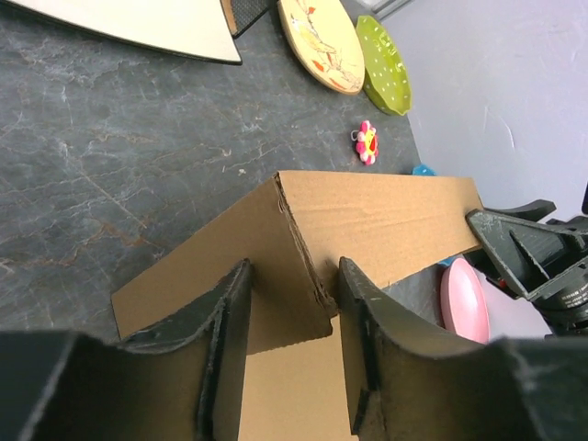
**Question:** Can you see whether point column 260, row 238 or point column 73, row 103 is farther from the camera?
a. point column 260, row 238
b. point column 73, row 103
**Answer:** b. point column 73, row 103

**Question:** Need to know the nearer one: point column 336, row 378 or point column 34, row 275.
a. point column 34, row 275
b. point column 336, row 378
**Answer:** a. point column 34, row 275

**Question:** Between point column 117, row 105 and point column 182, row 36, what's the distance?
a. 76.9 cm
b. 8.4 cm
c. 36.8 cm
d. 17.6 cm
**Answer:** b. 8.4 cm

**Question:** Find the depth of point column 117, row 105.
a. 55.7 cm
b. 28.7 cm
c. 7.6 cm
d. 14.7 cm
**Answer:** b. 28.7 cm

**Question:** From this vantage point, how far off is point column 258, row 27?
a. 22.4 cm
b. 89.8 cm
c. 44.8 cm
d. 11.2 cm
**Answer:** c. 44.8 cm

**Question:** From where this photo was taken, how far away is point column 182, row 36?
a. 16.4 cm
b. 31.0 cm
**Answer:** b. 31.0 cm

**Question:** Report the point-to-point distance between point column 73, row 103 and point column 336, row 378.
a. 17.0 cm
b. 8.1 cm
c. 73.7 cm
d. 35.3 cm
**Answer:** d. 35.3 cm

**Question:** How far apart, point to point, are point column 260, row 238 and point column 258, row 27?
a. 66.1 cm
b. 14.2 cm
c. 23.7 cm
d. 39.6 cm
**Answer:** d. 39.6 cm

